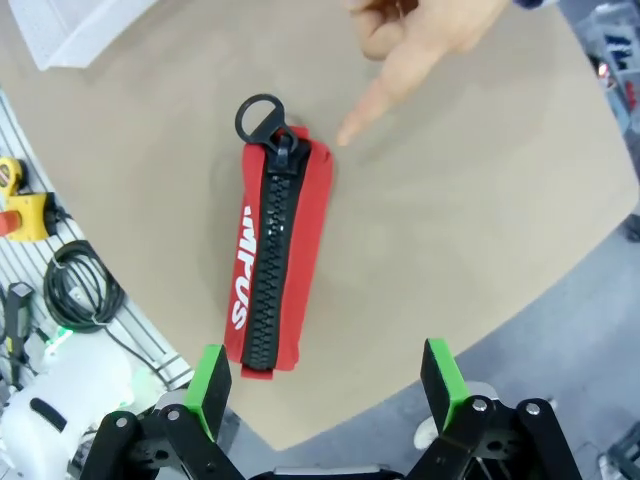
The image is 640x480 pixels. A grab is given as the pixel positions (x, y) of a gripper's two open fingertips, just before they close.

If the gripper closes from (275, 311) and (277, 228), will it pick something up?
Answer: No

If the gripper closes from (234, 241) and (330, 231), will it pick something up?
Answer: Yes

